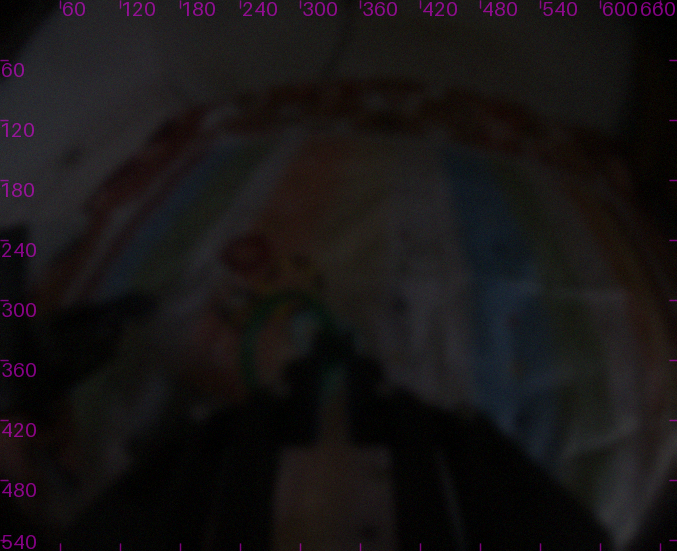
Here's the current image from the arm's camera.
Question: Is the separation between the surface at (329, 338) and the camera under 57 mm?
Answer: Nope

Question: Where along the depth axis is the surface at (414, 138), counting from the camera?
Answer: Estimated at 559 mm.

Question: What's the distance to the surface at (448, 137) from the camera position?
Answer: Roughly 571 mm.

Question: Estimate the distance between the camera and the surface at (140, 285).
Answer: Close to 329 mm.

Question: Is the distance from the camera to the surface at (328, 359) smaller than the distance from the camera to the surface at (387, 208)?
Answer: Yep

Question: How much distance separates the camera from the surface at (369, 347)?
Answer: Its depth is about 254 mm.

